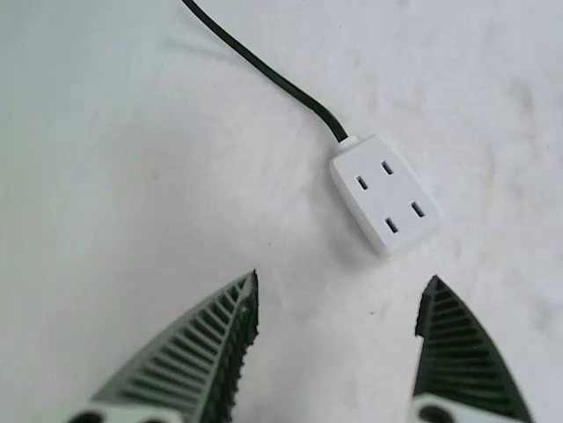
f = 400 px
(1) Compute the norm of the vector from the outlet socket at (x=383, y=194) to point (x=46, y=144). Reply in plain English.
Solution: Roughly 20.3 centimetres.
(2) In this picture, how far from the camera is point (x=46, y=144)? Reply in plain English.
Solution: Looks like 24.2 centimetres.
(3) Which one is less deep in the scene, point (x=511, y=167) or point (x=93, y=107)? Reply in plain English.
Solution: The closer one is point (x=511, y=167).
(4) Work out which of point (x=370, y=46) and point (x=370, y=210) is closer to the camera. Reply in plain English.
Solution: Point (x=370, y=210) is closer to the camera.
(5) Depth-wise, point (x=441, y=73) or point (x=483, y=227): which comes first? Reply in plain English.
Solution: Point (x=483, y=227) is in front.
